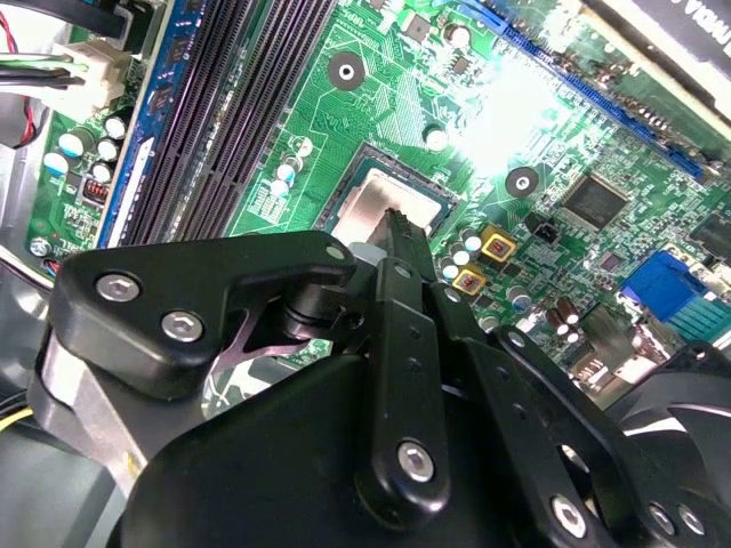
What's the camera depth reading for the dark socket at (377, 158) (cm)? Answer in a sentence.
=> I'd say 16.1 cm.
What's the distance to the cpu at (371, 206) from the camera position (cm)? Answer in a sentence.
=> The depth is 16.8 cm.
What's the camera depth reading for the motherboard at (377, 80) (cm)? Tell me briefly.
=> 14.9 cm or so.
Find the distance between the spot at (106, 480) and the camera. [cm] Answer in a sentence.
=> That's 23.7 cm.
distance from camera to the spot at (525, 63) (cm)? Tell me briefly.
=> Estimated at 14.7 cm.
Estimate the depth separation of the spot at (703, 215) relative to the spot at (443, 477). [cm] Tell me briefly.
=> Roughly 11.1 cm farther from the camera.
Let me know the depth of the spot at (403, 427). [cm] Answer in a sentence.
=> The spot at (403, 427) sits about 7.0 cm away.
